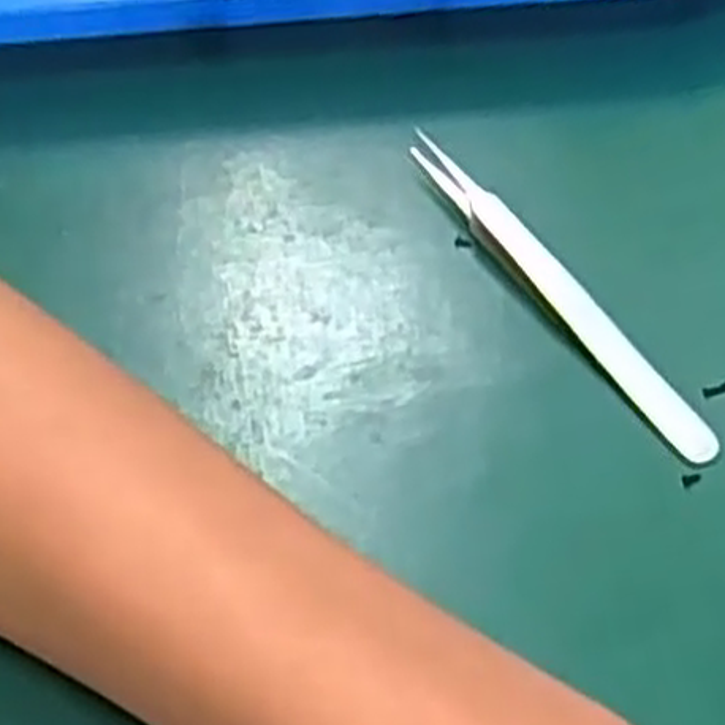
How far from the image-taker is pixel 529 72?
0.360m

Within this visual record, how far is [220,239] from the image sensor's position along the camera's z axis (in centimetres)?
32.1

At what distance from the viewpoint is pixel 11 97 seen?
35.9 centimetres

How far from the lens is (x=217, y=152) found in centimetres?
34.3

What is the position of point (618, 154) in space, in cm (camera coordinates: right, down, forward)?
(7.2, -5.8, 34.7)

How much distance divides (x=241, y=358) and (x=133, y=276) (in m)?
0.039

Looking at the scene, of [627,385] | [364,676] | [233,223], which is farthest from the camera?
[233,223]

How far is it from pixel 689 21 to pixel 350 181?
0.123 meters

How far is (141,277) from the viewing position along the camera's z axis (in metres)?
0.315

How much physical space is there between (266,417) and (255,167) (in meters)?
0.082

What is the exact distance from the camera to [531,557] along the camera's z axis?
268mm

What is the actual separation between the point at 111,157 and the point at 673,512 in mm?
180

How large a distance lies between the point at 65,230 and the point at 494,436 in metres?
0.128

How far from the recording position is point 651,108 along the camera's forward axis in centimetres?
35.3

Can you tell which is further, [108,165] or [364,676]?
[108,165]

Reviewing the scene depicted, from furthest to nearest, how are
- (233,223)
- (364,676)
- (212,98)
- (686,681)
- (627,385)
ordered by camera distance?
(212,98) > (233,223) > (627,385) > (686,681) > (364,676)

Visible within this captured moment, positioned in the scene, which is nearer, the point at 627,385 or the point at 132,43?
the point at 627,385

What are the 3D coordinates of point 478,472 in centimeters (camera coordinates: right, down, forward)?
(2.5, 2.4, 27.7)

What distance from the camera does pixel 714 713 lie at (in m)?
0.251

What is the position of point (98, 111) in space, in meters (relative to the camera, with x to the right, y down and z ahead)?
(-0.078, -0.074, 0.355)

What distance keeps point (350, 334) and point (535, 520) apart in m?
0.063

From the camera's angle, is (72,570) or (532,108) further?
(532,108)

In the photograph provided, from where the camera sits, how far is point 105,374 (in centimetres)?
23.6
